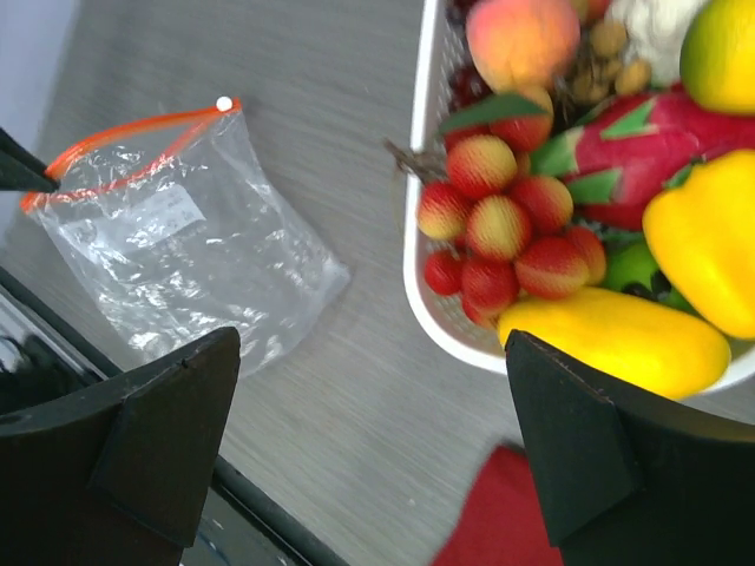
lateral gap to the white basket at 415,142: Right 0.029 m.
the white basket at 415,142 distance from lens: 0.347 m.
